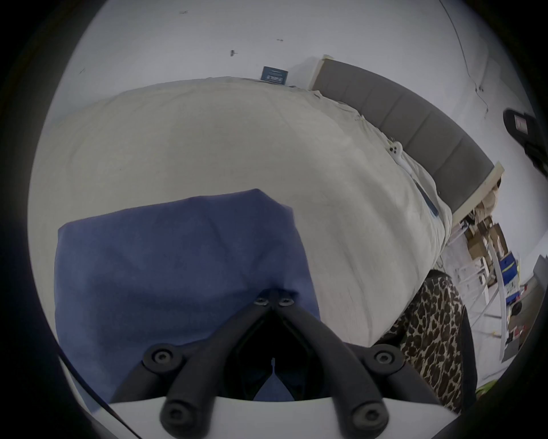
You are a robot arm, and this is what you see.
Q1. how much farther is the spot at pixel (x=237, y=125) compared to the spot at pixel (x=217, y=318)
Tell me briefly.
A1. by 17.5 cm

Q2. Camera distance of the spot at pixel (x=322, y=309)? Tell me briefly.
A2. Depth: 13.5 cm.

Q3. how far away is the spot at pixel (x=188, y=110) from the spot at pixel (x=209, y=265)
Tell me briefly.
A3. Looks like 36.5 cm.

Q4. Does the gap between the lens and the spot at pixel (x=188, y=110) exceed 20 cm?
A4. yes

